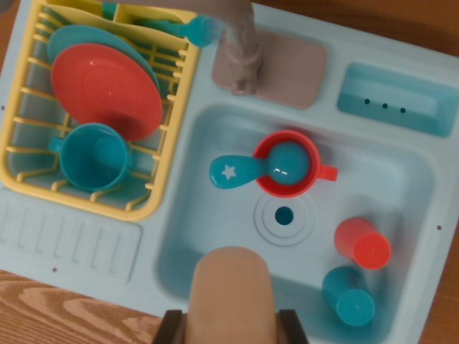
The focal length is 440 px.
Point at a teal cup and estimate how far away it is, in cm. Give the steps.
Pixel: (96, 160)
Opposite edges: (64, 173), (121, 138)
Size in pixels = sqrt((121 - 64)^2 + (173 - 138)^2) = 67 px
Actual size ≈ 6.2 cm
Depth = focal length * actual size / size in pixels = 440 * 6.2 / 67 = 40.7 cm
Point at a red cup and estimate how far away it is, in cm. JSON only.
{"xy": [359, 241], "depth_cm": 36.2}
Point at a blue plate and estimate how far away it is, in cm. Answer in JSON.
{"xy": [70, 35], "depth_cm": 34.8}
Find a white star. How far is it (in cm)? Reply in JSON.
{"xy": [228, 172], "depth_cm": 36.1}
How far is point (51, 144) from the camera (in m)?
0.388
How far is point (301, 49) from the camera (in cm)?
33.5
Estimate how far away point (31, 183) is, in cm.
36.7
